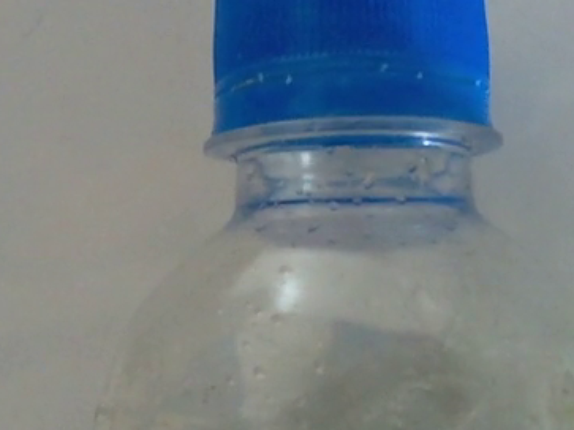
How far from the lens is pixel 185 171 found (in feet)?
0.38

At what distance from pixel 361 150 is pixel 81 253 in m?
0.07

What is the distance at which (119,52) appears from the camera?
121 millimetres

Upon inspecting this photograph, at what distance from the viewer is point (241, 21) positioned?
0.08 metres

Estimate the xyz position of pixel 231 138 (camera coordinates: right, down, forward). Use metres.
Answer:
(-0.007, -0.009, 0.080)

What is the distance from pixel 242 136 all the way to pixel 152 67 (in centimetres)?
4.6

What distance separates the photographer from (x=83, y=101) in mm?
125

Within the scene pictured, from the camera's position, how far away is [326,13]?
2.90 inches

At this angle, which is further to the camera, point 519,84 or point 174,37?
point 174,37

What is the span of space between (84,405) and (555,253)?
0.321ft

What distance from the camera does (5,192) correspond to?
13.6cm

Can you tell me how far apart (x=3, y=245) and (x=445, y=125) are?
10.2 centimetres

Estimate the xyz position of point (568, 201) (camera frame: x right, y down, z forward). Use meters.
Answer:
(0.041, -0.002, 0.087)

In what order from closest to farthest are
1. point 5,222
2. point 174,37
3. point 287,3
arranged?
point 287,3 < point 174,37 < point 5,222

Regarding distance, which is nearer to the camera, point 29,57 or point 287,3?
point 287,3

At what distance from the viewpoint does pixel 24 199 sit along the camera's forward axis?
0.439 feet

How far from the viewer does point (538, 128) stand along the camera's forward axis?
0.09 meters
